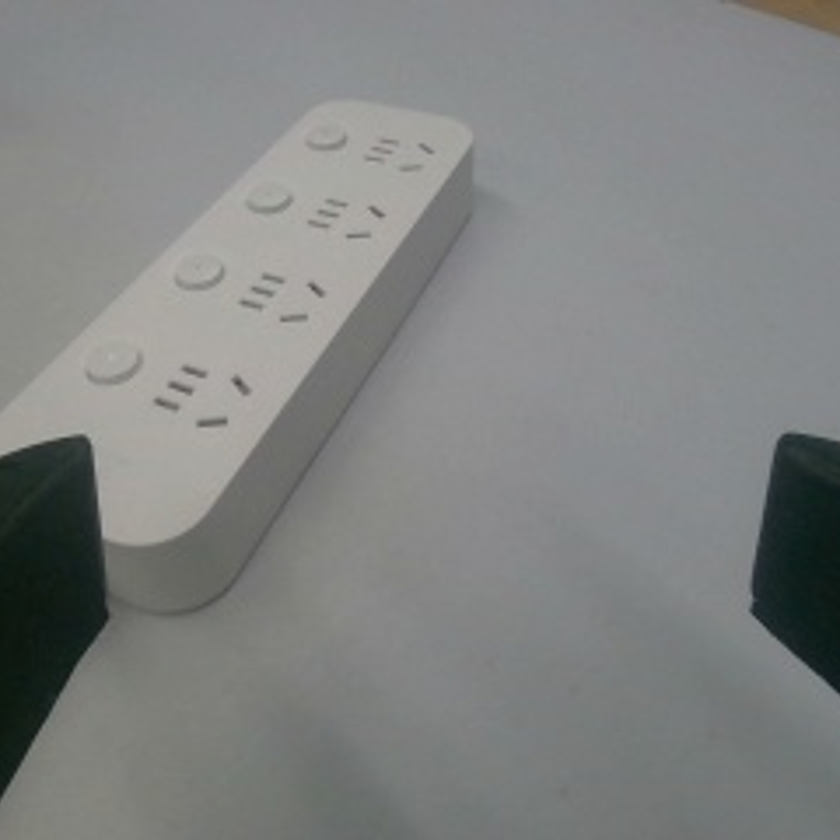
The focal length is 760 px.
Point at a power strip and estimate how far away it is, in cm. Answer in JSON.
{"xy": [204, 383], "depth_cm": 20.2}
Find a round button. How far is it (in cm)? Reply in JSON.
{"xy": [113, 365], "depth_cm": 20.5}
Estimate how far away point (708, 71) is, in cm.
37.9
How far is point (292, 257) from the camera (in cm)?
23.6
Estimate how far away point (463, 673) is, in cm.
17.9
